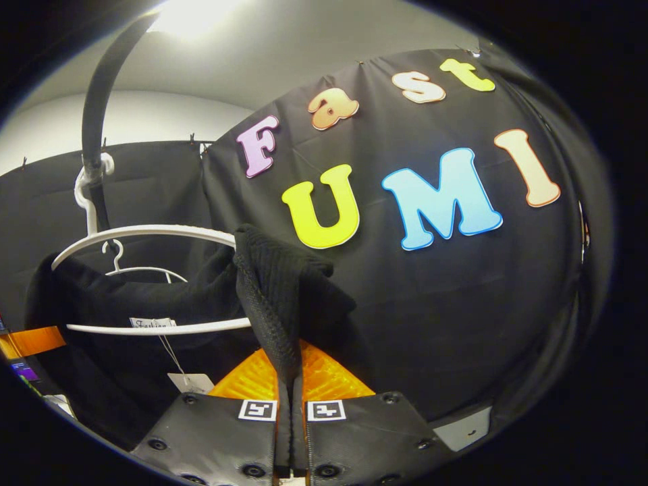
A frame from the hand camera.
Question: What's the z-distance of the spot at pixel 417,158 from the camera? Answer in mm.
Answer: 644 mm

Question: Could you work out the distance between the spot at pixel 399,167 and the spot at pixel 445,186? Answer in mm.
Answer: 176 mm

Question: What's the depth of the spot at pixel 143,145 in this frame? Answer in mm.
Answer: 955 mm

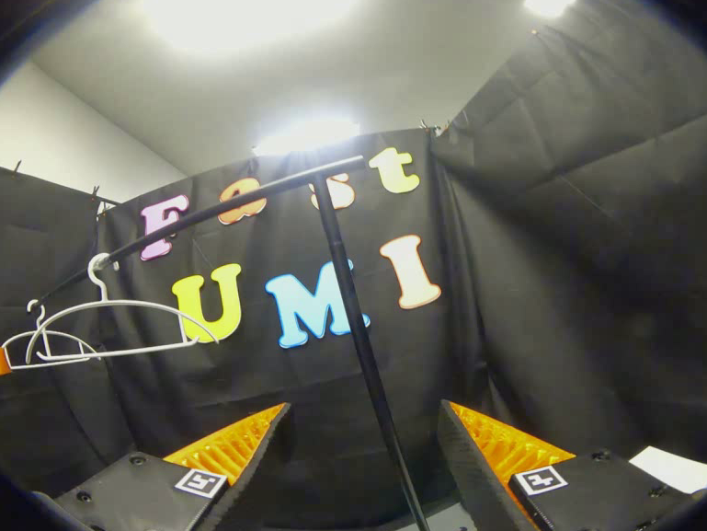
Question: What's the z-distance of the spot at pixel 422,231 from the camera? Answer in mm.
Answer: 1167 mm

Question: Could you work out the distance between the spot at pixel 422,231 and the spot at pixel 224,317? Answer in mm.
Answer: 872 mm

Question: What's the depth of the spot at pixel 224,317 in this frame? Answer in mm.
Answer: 1033 mm

